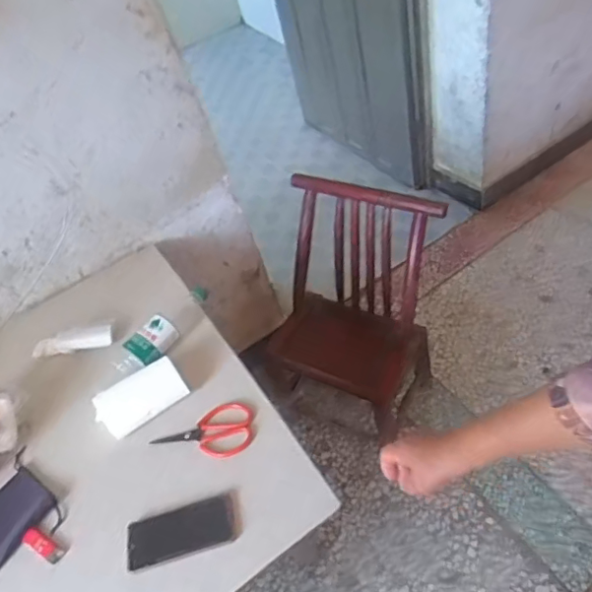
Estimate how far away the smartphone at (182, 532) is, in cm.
84.6
